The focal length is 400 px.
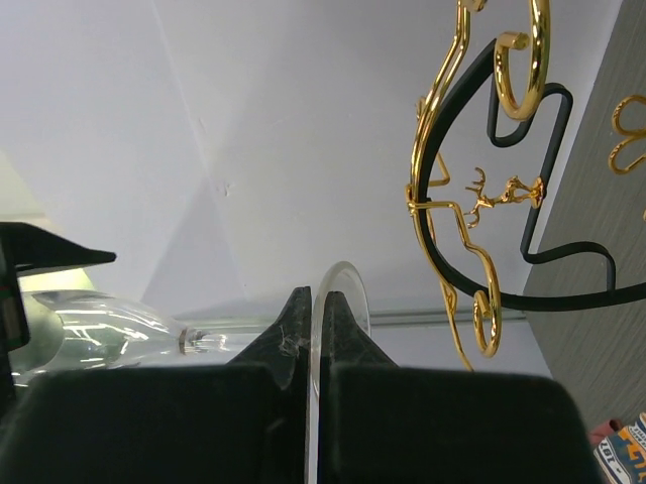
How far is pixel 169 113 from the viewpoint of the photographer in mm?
610

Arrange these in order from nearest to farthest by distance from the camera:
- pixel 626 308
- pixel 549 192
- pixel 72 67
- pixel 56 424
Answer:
pixel 56 424, pixel 626 308, pixel 72 67, pixel 549 192

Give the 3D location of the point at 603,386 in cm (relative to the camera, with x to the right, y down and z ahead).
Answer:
(38.8, 19.8, 54.0)

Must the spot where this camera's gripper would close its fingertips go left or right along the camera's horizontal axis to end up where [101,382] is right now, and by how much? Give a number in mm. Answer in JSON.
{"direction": "left", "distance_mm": 16}

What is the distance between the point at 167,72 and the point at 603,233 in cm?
64.3

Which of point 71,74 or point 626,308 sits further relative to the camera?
point 71,74

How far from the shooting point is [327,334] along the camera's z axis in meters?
0.094

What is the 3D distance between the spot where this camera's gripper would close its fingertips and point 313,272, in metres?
0.698

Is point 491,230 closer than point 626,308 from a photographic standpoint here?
No

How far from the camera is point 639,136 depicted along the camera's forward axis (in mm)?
421

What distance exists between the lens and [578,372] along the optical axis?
0.603 meters

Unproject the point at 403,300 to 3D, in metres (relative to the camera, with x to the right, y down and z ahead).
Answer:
(0.182, 0.130, 0.897)

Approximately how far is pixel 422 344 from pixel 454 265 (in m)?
0.180

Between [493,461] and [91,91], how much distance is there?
0.711 meters

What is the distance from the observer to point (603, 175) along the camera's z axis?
0.510 meters

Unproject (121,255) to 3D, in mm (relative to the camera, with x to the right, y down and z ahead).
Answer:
(-424, 25, 828)

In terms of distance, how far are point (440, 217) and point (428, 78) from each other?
26.4 cm

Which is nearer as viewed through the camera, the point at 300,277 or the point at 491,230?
the point at 491,230

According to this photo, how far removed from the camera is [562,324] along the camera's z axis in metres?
0.644

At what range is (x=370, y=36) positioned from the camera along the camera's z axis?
526 millimetres

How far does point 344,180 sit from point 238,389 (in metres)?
0.666

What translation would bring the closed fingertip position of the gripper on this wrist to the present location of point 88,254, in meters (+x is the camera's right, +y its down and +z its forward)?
(-0.143, -0.010, 0.094)

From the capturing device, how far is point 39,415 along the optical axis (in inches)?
1.22

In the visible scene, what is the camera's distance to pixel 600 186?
51.6 cm

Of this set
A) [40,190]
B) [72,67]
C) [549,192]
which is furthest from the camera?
[40,190]

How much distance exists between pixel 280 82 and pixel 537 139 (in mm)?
410

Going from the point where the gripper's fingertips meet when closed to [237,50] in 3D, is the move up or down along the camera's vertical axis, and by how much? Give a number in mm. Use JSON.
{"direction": "up", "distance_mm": 284}
